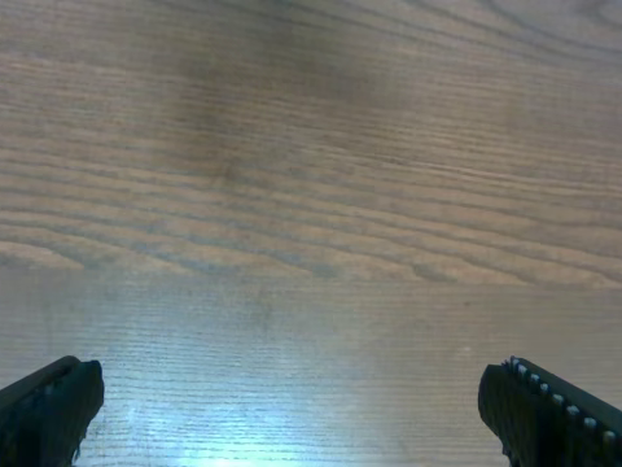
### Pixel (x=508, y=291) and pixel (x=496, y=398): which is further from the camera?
pixel (x=508, y=291)

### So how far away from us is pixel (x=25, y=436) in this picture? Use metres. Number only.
0.067

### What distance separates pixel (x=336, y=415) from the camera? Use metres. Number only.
0.316

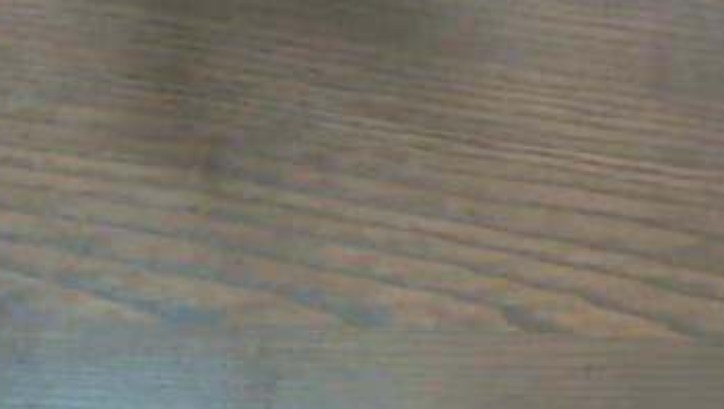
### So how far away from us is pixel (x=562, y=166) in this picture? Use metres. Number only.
0.350

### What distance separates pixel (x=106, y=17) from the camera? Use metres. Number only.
0.301

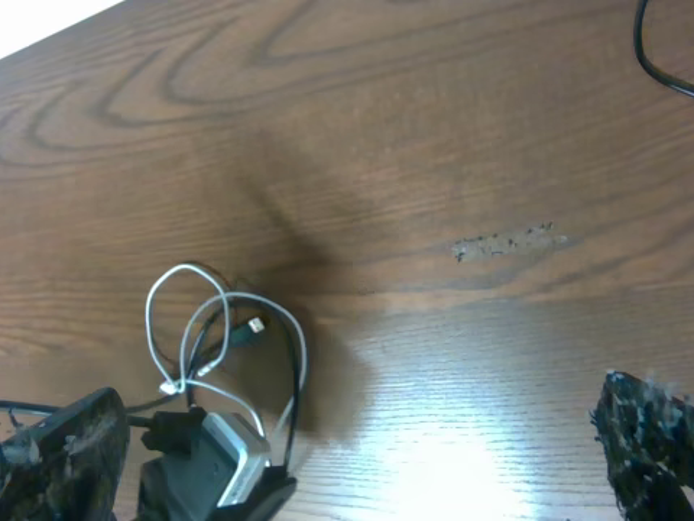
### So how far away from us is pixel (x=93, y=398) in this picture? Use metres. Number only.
0.087

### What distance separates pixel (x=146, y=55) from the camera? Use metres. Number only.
0.469

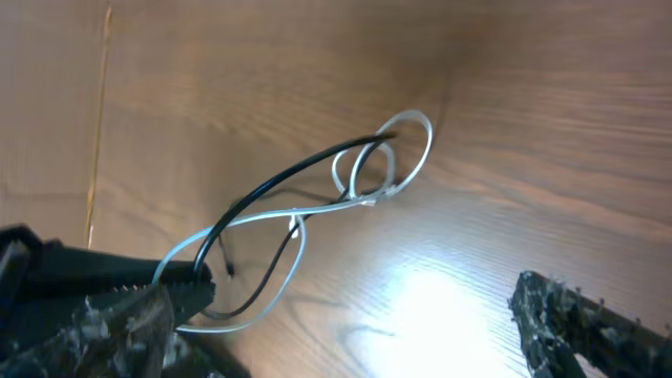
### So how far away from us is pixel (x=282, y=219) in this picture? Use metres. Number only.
0.503

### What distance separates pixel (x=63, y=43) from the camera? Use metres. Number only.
0.768

